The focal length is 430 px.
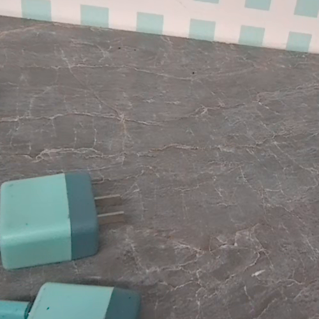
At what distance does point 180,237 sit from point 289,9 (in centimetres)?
32.6

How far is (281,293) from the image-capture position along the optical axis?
0.24 metres

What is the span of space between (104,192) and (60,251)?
55 millimetres

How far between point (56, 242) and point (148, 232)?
5.4cm

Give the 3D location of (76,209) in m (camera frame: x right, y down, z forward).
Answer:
(-0.041, 0.024, 0.242)

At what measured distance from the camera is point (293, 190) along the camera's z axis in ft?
0.97

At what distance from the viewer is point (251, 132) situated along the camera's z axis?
34.2cm

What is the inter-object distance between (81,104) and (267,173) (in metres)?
0.15

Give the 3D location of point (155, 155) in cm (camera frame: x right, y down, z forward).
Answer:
(0.0, -0.3, 31.5)

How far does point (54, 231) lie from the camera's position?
0.768 feet

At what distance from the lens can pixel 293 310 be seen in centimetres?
23.0

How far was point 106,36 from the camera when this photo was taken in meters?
0.43

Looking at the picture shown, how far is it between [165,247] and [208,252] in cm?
2.5

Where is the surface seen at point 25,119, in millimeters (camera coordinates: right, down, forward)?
(-92, -29, 334)

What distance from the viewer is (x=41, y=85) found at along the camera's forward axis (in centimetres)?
36.7

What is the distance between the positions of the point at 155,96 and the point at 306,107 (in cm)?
13.8

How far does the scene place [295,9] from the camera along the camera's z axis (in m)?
0.47

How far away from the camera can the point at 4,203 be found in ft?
0.80
